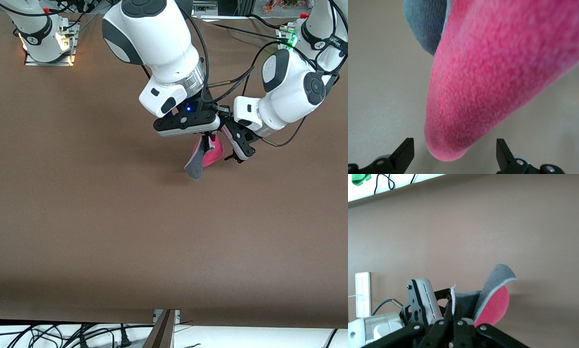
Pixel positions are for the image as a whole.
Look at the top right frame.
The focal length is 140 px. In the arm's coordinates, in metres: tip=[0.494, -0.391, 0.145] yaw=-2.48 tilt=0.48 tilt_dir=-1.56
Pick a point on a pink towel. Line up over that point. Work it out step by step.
Pink towel: pixel (492, 69)
Spot straight below the gripper: (455, 141)
Gap right in the picture ≈ -0.002 m
Gap up in the picture ≈ 0.047 m
Picture right, in the arm's axes = (cos(yaw), sin(yaw)) = (cos(-2.48), sin(-2.48)) = (-0.789, -0.614)
Picture up, in the arm's axes = (-sin(yaw), cos(yaw)) = (0.614, -0.789)
Move = gap right × picture right + gap up × picture up = -0.002 × (-0.789, -0.614) + 0.047 × (0.614, -0.789) = (0.030, -0.036) m
Target = tip + move = (0.494, -0.391) + (0.030, -0.036) = (0.524, -0.427) m
Distance to move = √(0.030² + (-0.036)²) = 0.047 m
Lined up before moving (within 0.02 m)? 0.047 ≥ 0.02, so no
